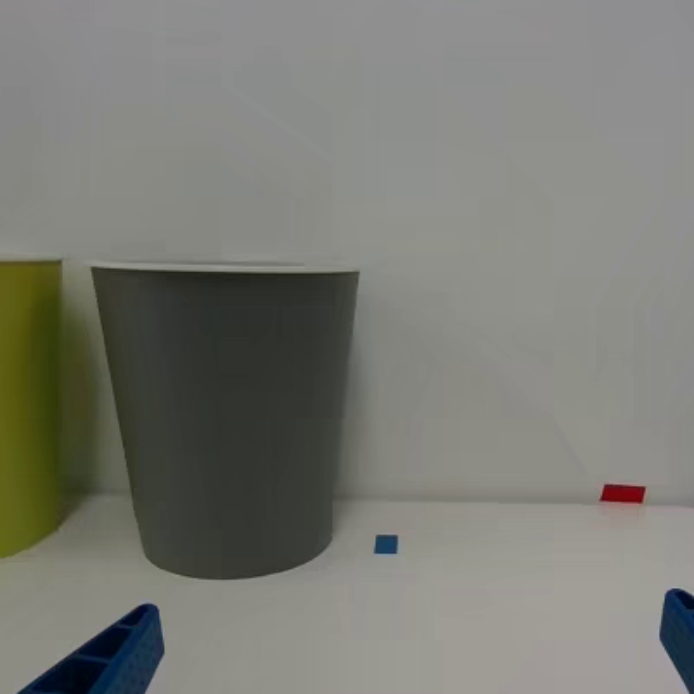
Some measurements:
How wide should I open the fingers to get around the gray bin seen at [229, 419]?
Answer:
16.6 cm
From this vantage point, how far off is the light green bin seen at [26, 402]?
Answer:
51.6 cm
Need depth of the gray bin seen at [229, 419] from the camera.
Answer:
47.1 cm
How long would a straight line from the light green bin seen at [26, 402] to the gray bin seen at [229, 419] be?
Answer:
17.5 cm
